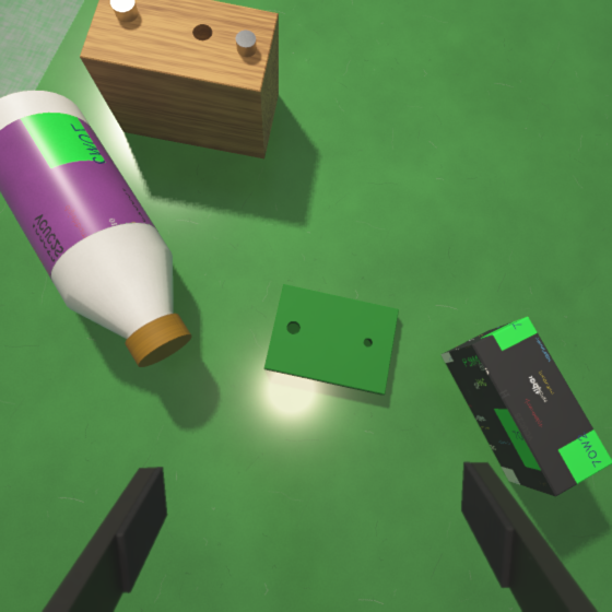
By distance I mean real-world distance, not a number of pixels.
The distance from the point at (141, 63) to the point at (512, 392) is 24.7 cm.
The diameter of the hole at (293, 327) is 0.8 cm.
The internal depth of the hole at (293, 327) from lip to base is 0.7 cm.
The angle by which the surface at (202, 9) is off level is 0°.
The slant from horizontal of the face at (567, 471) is 0°.
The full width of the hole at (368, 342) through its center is 0.5 cm.
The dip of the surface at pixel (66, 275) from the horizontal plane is 37°.
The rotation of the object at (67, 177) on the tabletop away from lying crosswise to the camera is 56°.
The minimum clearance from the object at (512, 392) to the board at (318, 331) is 3.1 cm.
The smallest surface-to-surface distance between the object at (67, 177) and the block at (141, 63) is 1.5 cm.
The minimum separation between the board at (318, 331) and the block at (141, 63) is 8.7 cm.
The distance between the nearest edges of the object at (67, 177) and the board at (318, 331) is 4.3 cm.
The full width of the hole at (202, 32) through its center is 1.0 cm.
